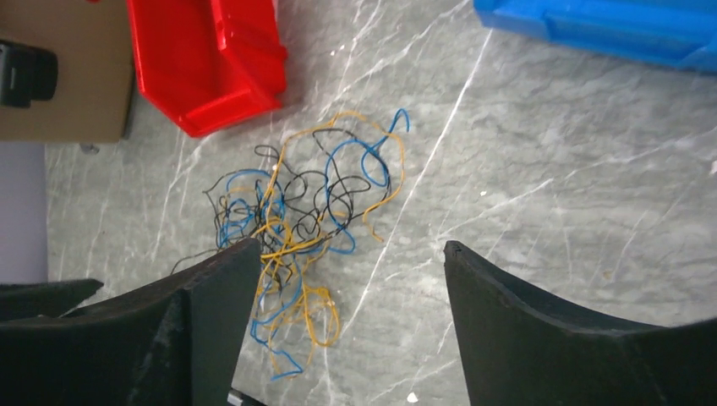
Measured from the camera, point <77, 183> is 564 millimeters away.
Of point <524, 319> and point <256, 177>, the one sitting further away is point <256, 177>.
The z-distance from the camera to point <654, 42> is 182 millimeters.
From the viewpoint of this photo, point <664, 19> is 171 millimeters away.
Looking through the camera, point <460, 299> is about 121 millimeters away.
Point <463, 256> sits 119 millimeters from the camera.
